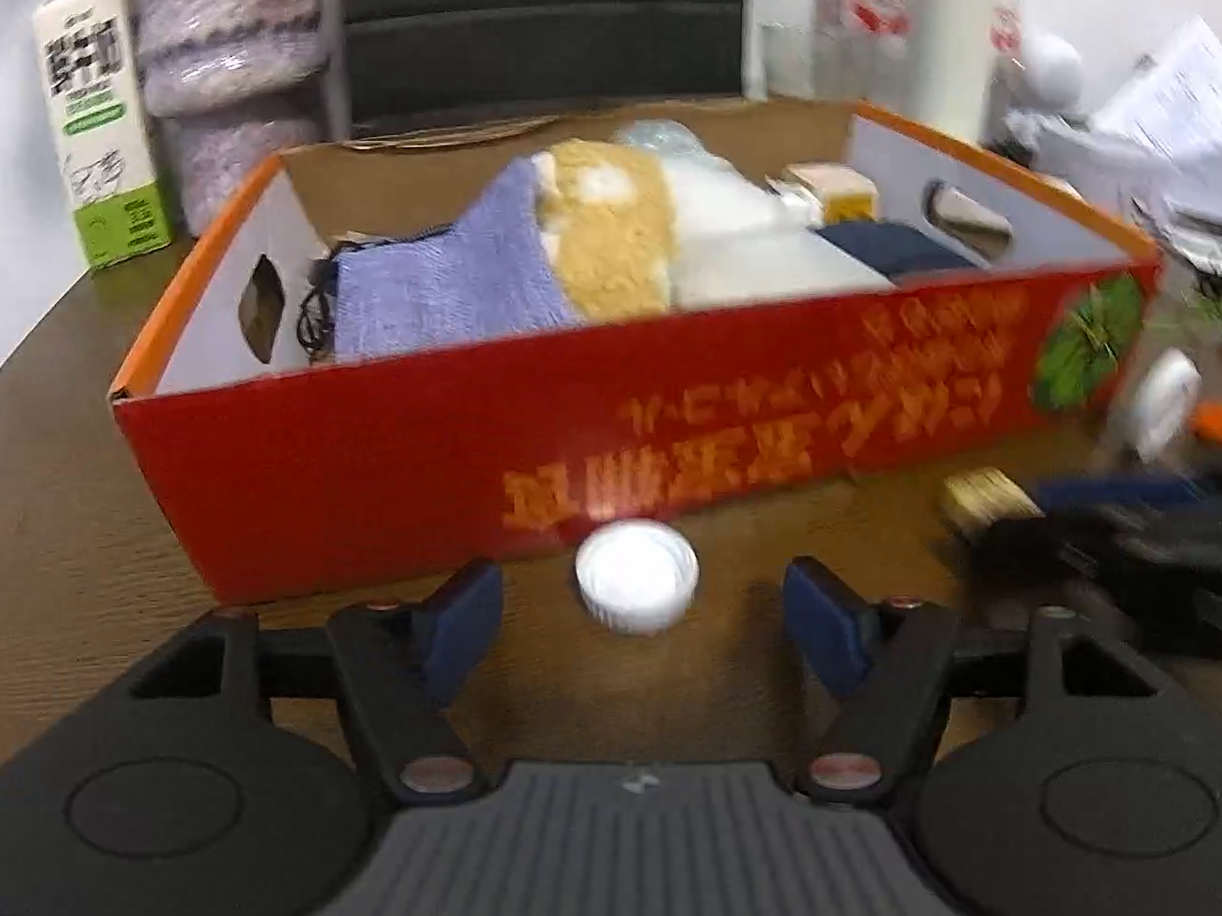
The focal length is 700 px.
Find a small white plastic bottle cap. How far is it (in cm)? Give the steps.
Location: (637, 567)
Endpoints: (576, 576), (697, 576)
Span in pixels = 697 - 576 = 121 px
Actual span ~ 3.0 cm
Distance = focal length * actual span / span in pixels = 700 * 3.0 / 121 = 17.4 cm
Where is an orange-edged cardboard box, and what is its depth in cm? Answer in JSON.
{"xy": [295, 475], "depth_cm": 14.2}
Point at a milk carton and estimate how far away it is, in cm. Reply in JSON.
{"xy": [98, 41], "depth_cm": 30.9}
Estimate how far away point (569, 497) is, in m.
0.173
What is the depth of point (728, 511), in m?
0.197
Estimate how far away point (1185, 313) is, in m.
0.316
